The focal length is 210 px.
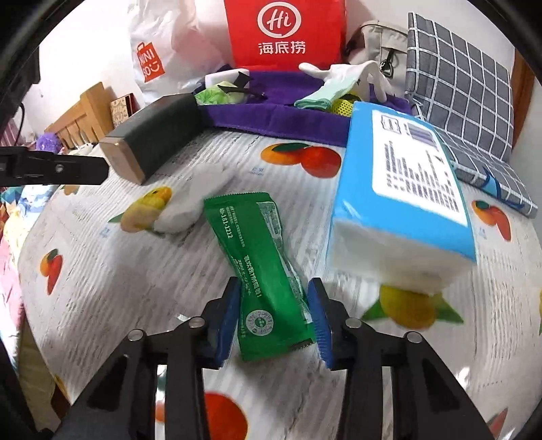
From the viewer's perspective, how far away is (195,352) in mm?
62

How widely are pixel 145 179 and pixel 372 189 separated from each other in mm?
228

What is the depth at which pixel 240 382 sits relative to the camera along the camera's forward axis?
95mm

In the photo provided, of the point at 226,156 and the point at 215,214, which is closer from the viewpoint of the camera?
the point at 215,214

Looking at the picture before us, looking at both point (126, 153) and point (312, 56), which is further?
point (312, 56)

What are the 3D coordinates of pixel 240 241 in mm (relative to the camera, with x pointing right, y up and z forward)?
(-23, -7, 138)

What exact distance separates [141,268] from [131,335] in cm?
9.4

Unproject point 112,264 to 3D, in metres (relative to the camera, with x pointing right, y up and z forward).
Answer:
(-0.144, -0.030, 0.143)

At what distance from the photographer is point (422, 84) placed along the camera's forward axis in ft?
0.659

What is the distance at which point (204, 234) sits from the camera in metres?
0.156

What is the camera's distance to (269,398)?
0.089 metres

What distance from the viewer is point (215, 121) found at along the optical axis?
0.785 feet

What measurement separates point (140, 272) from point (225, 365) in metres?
0.097

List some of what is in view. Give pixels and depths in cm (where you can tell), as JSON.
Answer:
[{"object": "blue tissue pack", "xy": [407, 189], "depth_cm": 9.4}, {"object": "green wet-wipe packet", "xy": [264, 270], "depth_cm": 12.7}, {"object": "wooden headboard", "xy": [81, 118]}]

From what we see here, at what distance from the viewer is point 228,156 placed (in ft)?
0.706

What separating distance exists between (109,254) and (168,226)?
72 mm

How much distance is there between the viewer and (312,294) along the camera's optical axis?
0.108m

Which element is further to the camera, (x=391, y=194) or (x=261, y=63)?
(x=261, y=63)
